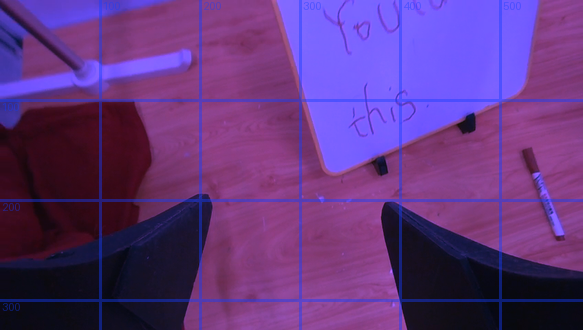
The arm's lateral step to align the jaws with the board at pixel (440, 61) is 0.184 m right.
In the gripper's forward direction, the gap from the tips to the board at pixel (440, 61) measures 0.278 m.
